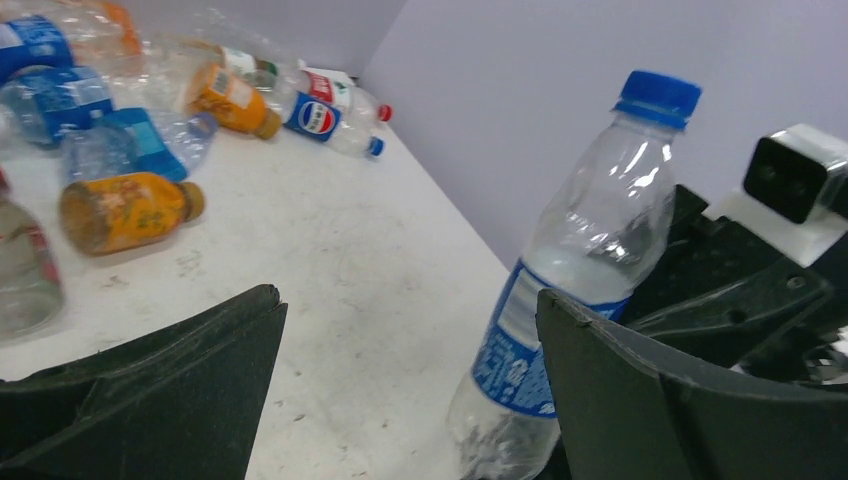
**Which direction of camera yaw, right or left, would bring the orange bottle at (125,210) closer to the middle of the image?**
left

**Pushing it away from the image centre, which direction does the orange bottle at (125,210) go: left or right?**
left

